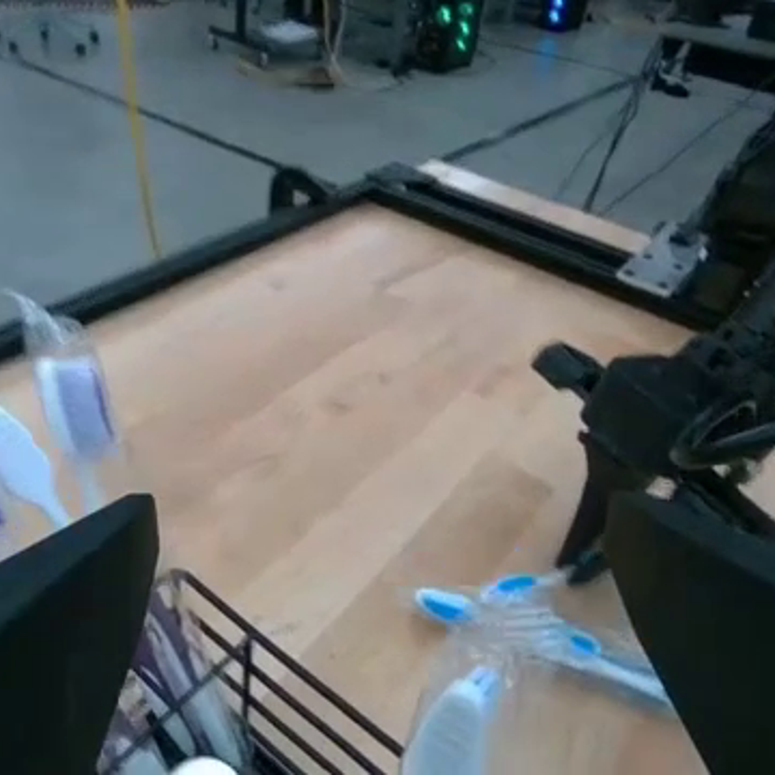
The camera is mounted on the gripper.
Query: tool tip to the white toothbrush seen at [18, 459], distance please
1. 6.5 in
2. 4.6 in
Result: 2.
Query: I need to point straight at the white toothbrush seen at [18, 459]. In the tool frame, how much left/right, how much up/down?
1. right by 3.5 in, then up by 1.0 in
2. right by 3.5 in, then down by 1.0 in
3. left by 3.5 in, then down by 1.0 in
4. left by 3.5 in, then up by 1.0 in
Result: 3.
